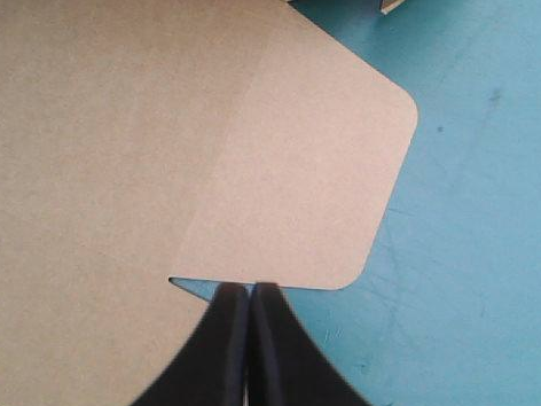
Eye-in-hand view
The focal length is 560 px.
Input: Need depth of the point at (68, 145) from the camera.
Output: ~33.6 centimetres
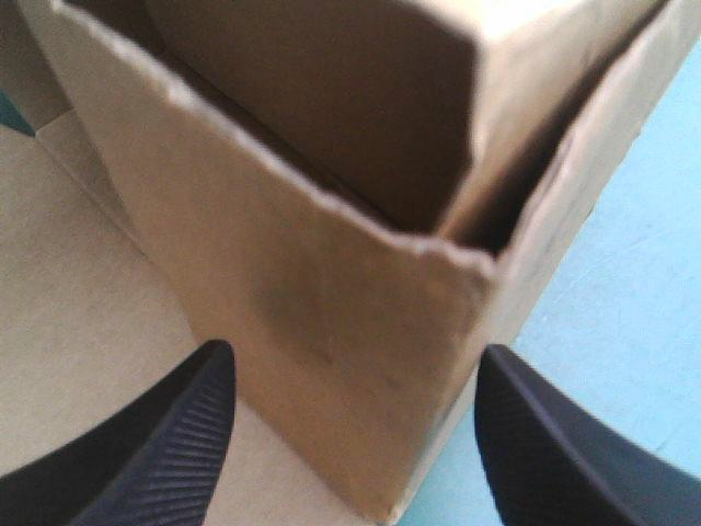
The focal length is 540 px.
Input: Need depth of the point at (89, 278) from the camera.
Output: ~27.2 centimetres
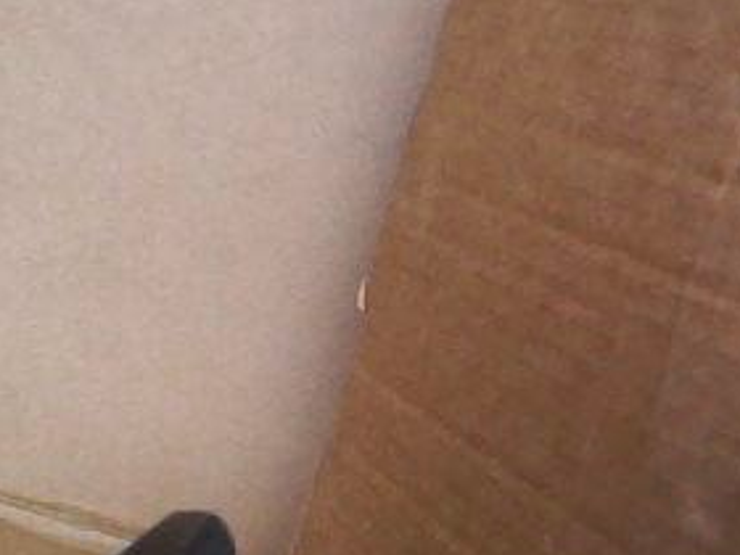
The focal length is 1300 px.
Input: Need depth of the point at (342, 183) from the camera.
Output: ~25.4 centimetres
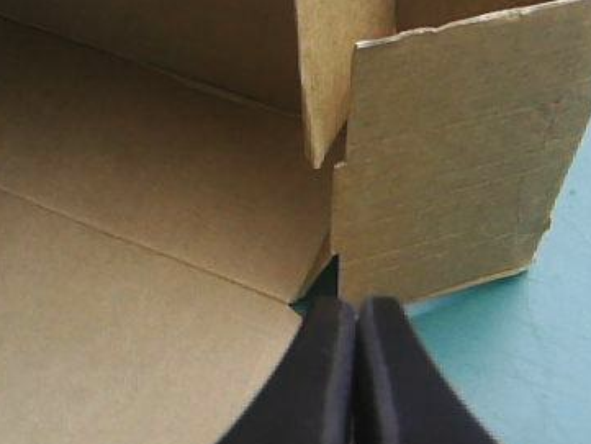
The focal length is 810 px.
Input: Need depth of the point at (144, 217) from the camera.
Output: ~41.5 centimetres
